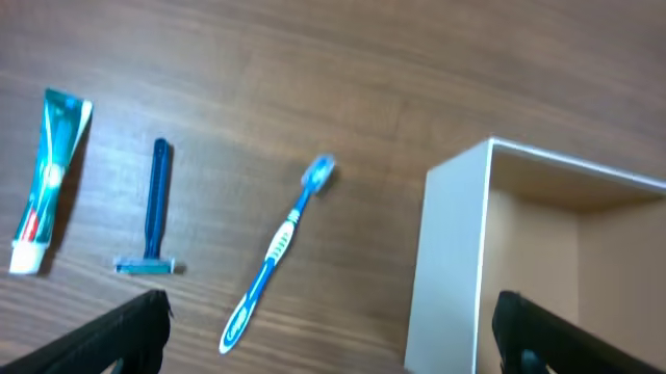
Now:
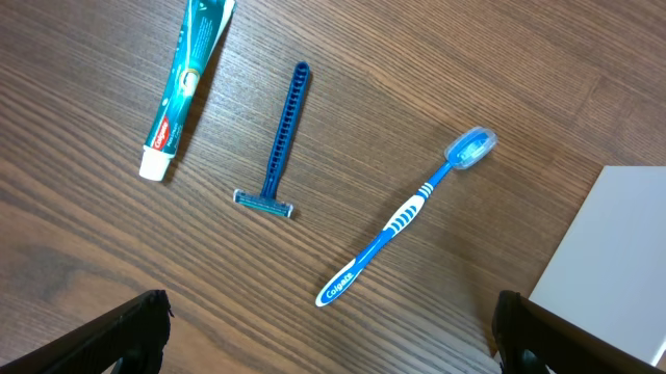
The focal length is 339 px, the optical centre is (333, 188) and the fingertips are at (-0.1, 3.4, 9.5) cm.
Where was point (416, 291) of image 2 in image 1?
[313, 310]
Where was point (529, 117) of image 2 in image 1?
[361, 142]
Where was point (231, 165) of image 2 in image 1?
[110, 241]
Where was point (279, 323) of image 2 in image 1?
out of view
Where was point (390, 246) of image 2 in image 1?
[277, 274]
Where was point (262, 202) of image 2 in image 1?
[145, 263]
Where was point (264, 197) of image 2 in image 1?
[146, 259]
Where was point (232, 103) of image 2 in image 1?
[103, 186]
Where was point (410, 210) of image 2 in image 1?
[284, 236]
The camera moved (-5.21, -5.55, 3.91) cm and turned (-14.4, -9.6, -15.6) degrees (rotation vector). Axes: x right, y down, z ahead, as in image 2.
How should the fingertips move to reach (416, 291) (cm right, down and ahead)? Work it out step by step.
Same point in image 1: (313, 310)
Lens distortion: small
Corrected for the turn = (313, 310) rotated by (14.4, 9.6, 15.6) degrees = (350, 219)
Shift in y = 219 − 291 = -72 px
Pixels from centre = 219 − 188 = 31 px
Depth = (focal length × move down − pixels from centre × move ahead) ÷ shift = (339 × (-5.55) − 31 × 3.91) ÷ (-72) = (-1881.45 − 121.21) ÷ (-72) = -2002.66 ÷ (-72) = 27.8 cm
Right of the camera = (x − centre x) × depth ÷ focal length = (416 − 333) × 27.8 ÷ 339 = 6.8 cm
Down from the camera = (y − centre y) × depth ÷ focal length = (291 − 188) × 27.8 ÷ 339 = 8.4 cm
Offset = (right, down, depth) − fingertips = (6.8, 8.4, 27.8) − (-0.1, 3.4, 9.5) = (6.9, 5.0, 18.3) cm
Is that point where the fingertips would close? no
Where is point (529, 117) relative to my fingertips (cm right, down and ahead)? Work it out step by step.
Same point in image 1: (361, 142)
Lens distortion: small
Corrected for the turn = (361, 142) rotated by (14.4, 9.6, 15.6) degrees = (448, 67)
Shift in x = 448 − 529 = -81 px
Pixels from centre = 448 − 333 = 115 px
Depth = (focal length × move right − pixels from centre × move ahead) ÷ shift = (339 × (-5.21) − 115 × 3.91) ÷ (-81) = (-1766.19 − 449.65) ÷ (-81) = -2215.84 ÷ (-81) = 27.4 cm
Right of the camera ≈ 16.0 cm
Down from the camera ≈ -5.7 cm
Offset = (right, down, depth) − fingertips = (16.0, -5.7, 27.4) − (-0.1, 3.4, 9.5) = (16.1, -9.1, 17.9) cm
Is that point where the fingertips would close? no
